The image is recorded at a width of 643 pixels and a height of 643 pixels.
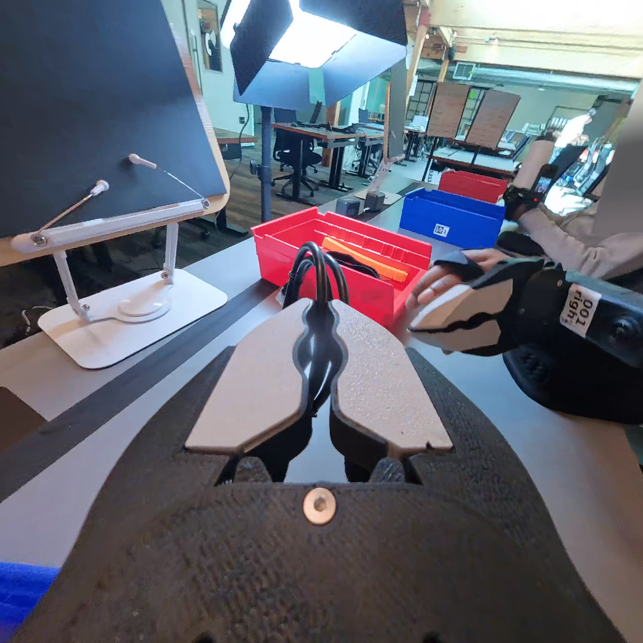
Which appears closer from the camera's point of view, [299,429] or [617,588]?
[299,429]

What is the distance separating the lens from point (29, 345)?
0.356 meters

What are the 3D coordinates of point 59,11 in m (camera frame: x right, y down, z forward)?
(-0.256, -0.302, 0.264)

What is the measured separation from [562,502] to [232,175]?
15.309 feet

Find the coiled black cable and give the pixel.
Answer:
(314, 264)

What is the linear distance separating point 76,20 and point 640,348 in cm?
57.4

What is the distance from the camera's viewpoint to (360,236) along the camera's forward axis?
596 mm

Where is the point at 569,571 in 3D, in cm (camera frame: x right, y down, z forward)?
(4.2, 4.2, 4.5)

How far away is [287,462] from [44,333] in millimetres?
480

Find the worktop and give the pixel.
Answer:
(521,452)

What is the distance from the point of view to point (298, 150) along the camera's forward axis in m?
3.100

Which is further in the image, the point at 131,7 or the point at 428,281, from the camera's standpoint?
the point at 131,7

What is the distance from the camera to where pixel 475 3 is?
439.9 centimetres

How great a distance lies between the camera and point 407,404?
74mm

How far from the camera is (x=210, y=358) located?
1.234ft

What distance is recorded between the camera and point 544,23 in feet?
13.494

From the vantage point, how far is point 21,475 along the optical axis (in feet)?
0.802

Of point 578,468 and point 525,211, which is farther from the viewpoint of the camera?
point 525,211

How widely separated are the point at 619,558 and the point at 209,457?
15.85 inches
